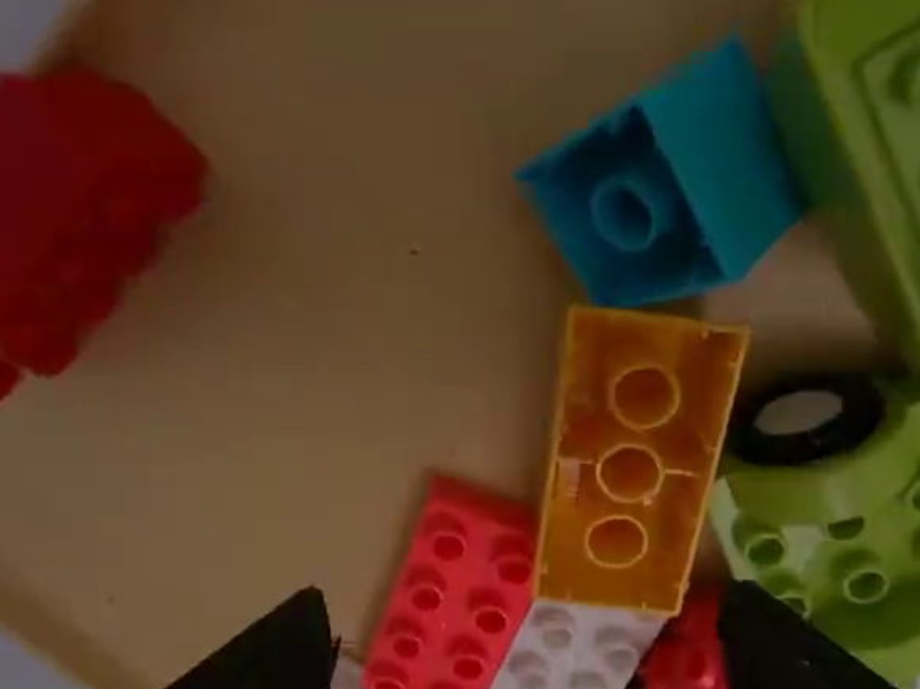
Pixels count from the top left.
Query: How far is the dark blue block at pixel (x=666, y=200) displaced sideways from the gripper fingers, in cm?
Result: 2.3 cm to the right
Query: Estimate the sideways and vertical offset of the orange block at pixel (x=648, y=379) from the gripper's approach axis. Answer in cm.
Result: 2.2 cm to the right, 2.4 cm up
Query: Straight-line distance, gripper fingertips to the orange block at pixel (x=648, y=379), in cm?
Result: 4.8 cm
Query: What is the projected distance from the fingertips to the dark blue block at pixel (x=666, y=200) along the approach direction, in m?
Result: 0.036 m
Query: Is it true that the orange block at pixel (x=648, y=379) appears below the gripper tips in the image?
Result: no
